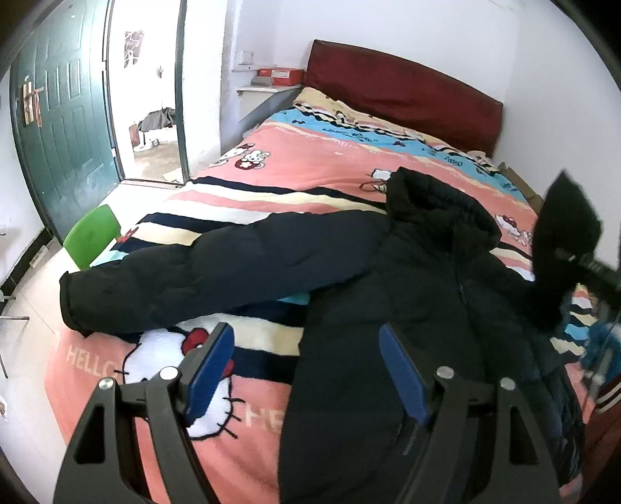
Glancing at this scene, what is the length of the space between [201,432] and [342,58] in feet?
5.892

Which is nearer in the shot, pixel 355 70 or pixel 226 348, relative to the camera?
pixel 226 348

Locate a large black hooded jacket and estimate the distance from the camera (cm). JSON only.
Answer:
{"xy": [427, 279], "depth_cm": 35.0}

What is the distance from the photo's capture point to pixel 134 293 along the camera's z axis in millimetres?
236

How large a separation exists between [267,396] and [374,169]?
73.1 cm

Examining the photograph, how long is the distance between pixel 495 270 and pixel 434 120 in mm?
1379

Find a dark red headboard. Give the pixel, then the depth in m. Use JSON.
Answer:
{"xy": [399, 89], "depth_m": 1.172}

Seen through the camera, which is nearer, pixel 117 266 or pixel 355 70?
pixel 117 266

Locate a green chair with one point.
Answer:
(91, 236)

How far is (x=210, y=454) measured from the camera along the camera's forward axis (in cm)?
16.2

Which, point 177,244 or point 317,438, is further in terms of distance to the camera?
point 177,244

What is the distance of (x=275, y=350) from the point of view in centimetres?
26.4

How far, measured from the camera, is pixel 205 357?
8.0 centimetres

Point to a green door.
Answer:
[62,116]

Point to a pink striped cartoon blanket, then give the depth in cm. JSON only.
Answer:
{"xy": [252, 387], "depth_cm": 22.6}

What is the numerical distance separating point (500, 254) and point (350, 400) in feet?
2.094

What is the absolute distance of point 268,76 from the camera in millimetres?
1143

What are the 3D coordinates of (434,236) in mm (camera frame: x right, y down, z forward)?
(239, -46, 400)

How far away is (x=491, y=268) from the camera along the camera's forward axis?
1.289ft

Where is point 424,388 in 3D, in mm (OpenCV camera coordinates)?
(38, 42, 62)

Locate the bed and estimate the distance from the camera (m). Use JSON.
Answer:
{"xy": [310, 163], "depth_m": 0.680}

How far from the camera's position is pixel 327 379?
0.707 ft

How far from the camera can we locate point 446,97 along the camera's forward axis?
1.115 meters
